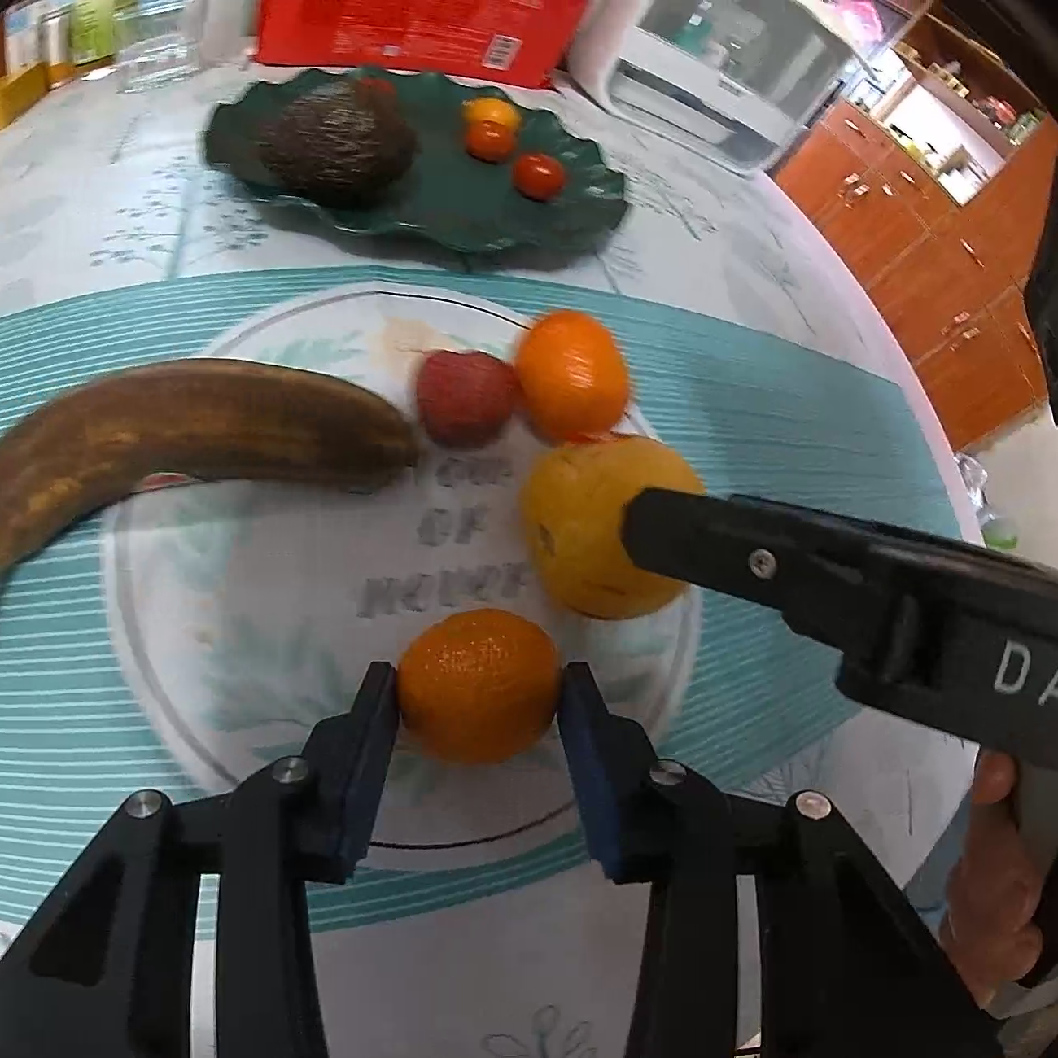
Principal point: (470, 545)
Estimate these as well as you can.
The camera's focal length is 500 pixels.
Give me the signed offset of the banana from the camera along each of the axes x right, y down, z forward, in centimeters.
(-6.5, -3.3, 11.0)
